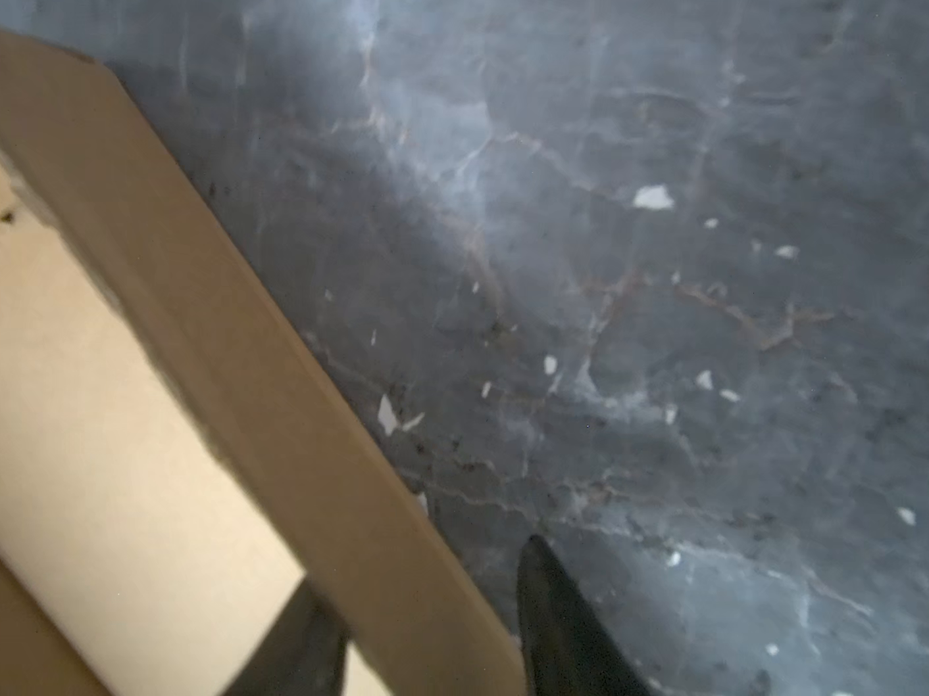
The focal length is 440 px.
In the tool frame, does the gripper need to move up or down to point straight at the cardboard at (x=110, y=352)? up
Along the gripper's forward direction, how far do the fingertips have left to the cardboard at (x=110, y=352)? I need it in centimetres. 4.4
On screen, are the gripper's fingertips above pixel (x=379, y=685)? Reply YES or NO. YES
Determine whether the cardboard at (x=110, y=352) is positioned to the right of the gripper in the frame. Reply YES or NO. NO
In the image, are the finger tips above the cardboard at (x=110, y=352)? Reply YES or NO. NO
